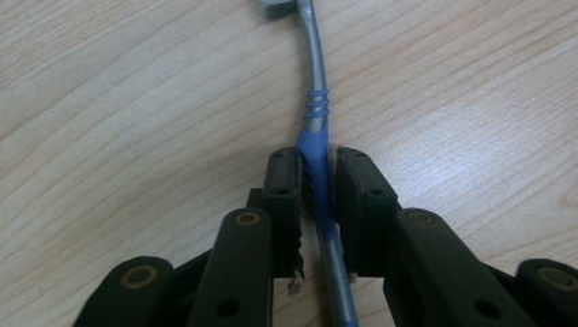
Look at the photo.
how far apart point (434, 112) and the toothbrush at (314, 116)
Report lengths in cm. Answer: about 4.9 cm
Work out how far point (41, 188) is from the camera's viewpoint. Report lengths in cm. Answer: about 11.0 cm
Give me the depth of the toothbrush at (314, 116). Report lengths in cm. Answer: about 9.0 cm
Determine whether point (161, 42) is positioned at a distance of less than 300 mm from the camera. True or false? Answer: true
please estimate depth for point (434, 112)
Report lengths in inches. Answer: about 4.3 in
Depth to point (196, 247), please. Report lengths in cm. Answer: about 11.2 cm
